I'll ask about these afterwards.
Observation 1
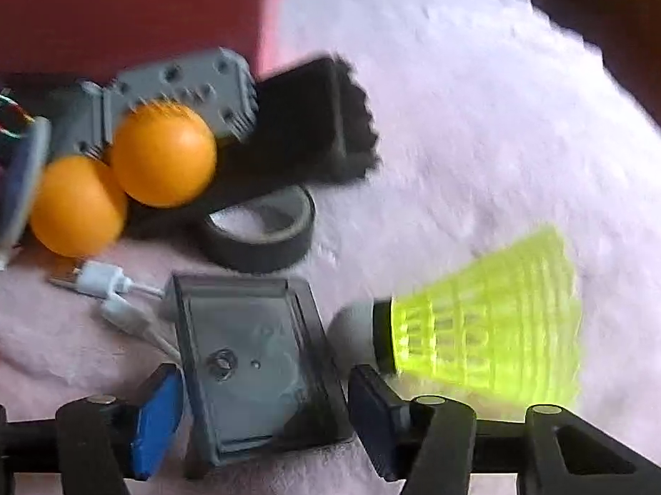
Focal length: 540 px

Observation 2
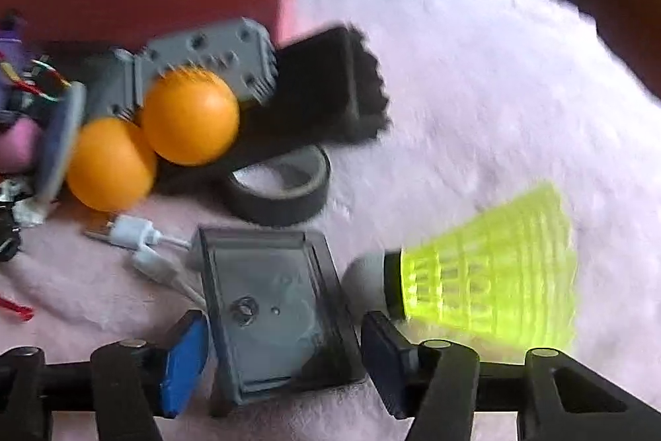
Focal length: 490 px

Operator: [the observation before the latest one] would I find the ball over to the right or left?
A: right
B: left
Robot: B
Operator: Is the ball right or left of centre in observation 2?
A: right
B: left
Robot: B
